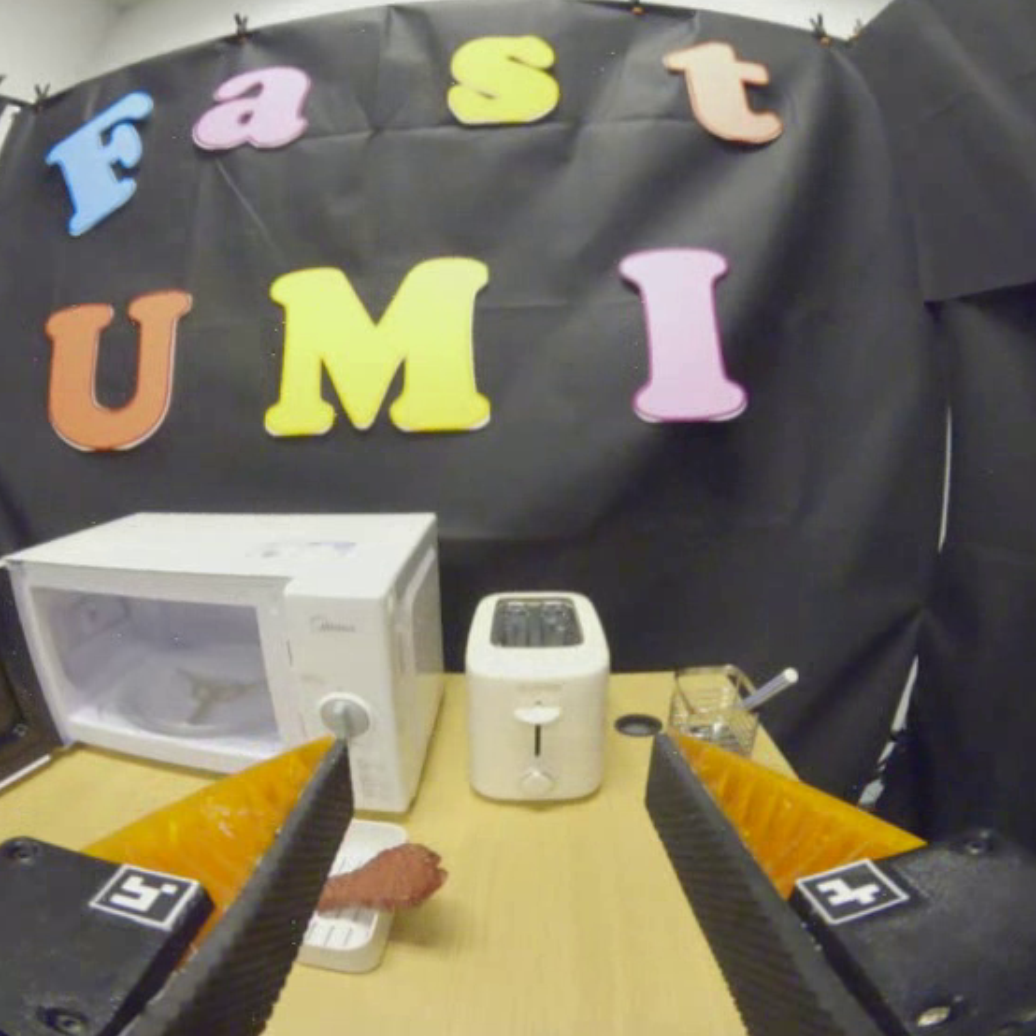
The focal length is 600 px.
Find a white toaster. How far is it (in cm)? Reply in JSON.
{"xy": [535, 692], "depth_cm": 47.4}
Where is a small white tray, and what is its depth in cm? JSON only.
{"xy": [352, 928], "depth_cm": 27.8}
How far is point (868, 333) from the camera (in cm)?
76.6
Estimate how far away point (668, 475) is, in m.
0.840
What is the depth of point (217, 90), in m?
0.766
